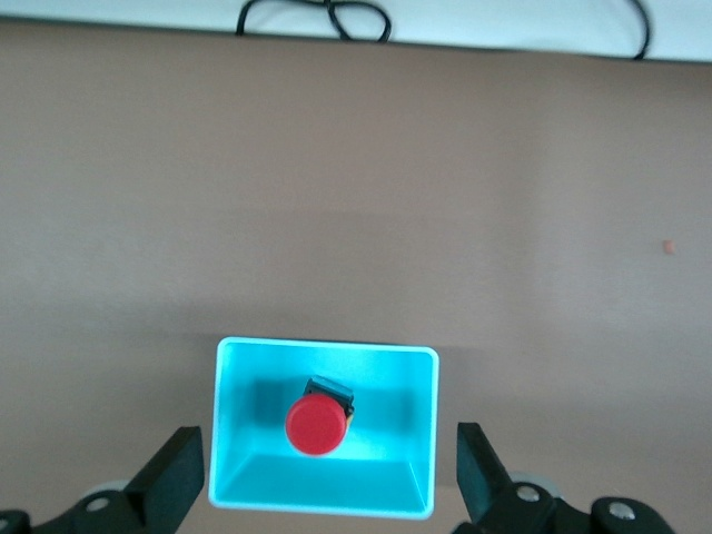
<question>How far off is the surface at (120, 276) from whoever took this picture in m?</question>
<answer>0.360m.</answer>
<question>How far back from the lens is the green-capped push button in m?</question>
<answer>I don't see the green-capped push button anywhere in the frame.</answer>
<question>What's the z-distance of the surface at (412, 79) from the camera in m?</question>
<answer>0.361m.</answer>
